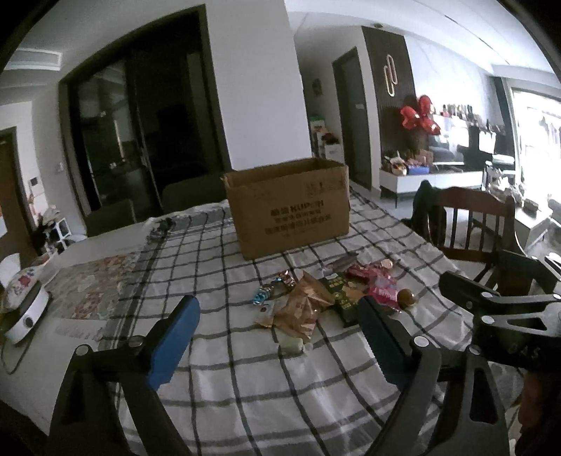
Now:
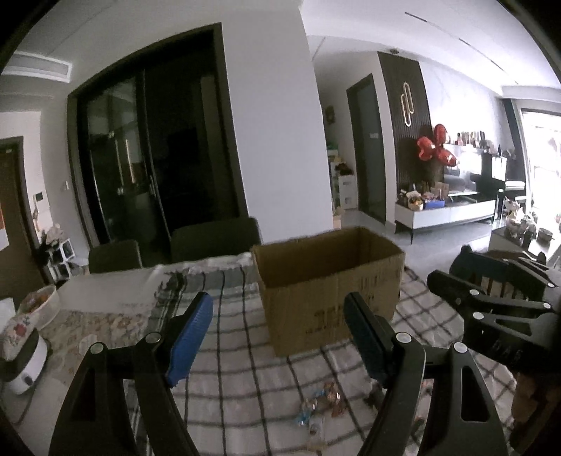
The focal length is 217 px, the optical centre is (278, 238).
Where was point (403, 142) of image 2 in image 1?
[387, 111]
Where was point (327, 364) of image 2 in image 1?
[286, 262]
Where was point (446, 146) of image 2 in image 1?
[431, 116]
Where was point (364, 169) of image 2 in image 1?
[350, 139]
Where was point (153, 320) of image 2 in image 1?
[144, 253]
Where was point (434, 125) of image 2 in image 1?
[418, 96]
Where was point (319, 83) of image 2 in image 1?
[303, 57]
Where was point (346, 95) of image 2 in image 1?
[332, 68]
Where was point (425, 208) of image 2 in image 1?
[409, 173]
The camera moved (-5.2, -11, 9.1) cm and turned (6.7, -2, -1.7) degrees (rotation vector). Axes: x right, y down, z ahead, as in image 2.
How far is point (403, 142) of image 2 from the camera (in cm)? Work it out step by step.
In image 1: (387, 111)
Lens distortion: too large to triangulate
Depth ~ 204.5 cm
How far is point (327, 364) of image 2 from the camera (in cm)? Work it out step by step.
In image 1: (286, 262)
Lens distortion: too large to triangulate
Depth ~ 29.8 cm
